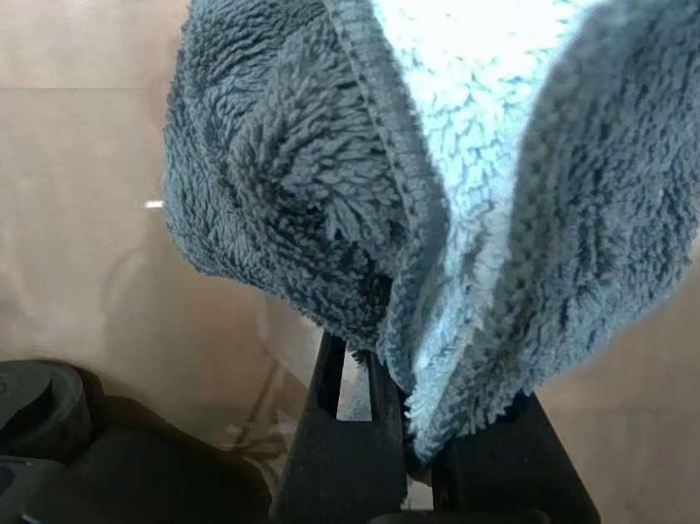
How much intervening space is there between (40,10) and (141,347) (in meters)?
0.304

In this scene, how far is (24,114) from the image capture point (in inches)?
17.39

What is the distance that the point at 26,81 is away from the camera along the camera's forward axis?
43.2cm

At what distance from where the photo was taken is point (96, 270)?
495mm

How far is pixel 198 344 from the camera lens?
52.6cm

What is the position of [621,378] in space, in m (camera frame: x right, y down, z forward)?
(0.271, 0.117, 0.525)

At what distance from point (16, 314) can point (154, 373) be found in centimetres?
14.1

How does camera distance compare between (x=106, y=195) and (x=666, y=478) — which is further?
(x=666, y=478)

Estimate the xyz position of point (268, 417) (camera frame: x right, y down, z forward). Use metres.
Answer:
(-0.089, 0.165, 0.559)

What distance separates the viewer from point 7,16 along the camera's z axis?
0.414 meters

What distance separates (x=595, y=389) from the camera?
20.89 inches

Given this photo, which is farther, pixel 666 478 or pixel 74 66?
pixel 666 478

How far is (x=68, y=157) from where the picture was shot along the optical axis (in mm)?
455

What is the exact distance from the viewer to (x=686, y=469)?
55.3cm

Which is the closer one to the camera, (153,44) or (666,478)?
(153,44)

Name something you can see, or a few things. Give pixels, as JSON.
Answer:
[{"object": "cloth", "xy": [441, 181]}]

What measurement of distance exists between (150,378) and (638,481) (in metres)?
0.532

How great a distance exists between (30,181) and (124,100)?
115mm
